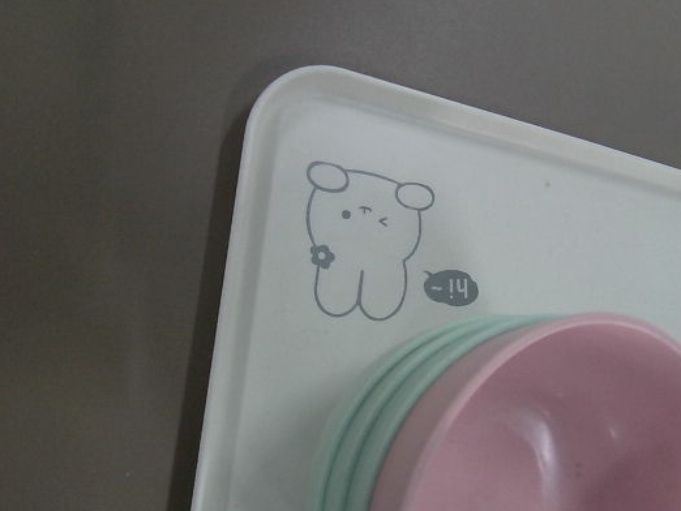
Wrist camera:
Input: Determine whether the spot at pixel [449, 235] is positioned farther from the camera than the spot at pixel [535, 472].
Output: Yes.
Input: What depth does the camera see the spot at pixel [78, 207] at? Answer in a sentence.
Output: I'd say 8.7 in.
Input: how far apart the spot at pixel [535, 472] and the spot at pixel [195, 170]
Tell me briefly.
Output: About 7.1 in apart.
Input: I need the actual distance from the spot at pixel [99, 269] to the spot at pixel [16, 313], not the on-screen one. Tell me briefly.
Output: Straight line: 1.2 in.
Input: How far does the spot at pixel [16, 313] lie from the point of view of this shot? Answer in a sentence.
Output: That's 8.3 in.
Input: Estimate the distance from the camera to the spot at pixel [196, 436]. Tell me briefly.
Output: 9.1 in from the camera.
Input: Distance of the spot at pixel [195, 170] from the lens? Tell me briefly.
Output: 9.3 in from the camera.
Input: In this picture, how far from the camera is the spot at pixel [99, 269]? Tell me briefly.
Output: 8.8 in.
